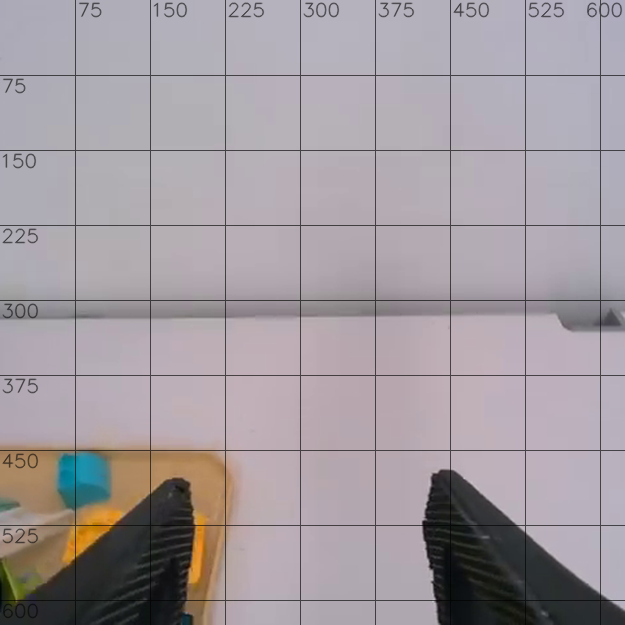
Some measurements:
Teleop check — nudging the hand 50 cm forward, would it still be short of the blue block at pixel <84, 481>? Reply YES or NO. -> NO.
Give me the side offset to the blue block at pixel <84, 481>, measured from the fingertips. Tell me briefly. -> 17.3 cm left or so.
